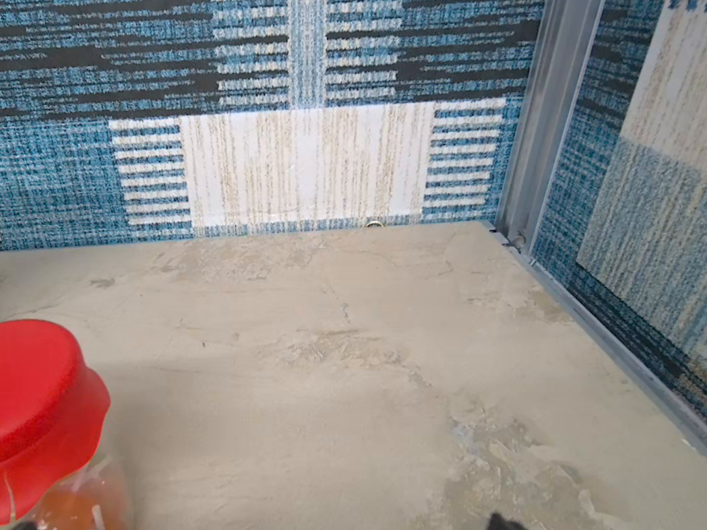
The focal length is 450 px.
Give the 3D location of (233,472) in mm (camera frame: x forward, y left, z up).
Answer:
(234, 66, -105)

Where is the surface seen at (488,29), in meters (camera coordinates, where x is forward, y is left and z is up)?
(0.463, -0.117, 0.200)

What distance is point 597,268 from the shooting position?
1.385ft

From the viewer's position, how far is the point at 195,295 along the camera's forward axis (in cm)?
37.4

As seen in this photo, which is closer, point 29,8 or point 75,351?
point 75,351

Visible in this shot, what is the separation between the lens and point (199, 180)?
465 mm

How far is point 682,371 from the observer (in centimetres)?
34.6

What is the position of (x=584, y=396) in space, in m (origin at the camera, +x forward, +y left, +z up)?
(0.315, -0.141, -0.078)

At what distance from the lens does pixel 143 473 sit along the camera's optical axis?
0.742 ft

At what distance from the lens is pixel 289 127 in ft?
1.519

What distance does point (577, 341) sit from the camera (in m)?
0.363

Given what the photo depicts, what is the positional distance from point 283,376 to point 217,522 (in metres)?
0.105

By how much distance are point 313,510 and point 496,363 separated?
167mm

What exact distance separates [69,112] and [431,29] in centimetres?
35.2

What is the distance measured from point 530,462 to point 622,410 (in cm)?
8.1

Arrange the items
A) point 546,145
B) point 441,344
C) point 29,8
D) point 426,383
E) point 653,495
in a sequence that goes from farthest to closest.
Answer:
point 546,145, point 29,8, point 441,344, point 426,383, point 653,495

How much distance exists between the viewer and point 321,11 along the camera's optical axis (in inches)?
16.76

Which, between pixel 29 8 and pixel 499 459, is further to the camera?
pixel 29 8

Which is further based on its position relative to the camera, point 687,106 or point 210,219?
point 210,219

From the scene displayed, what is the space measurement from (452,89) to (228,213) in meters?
0.253

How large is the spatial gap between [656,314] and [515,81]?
0.241m

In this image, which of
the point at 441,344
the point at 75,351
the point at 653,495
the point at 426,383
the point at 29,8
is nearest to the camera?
the point at 75,351

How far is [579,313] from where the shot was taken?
39.5 centimetres
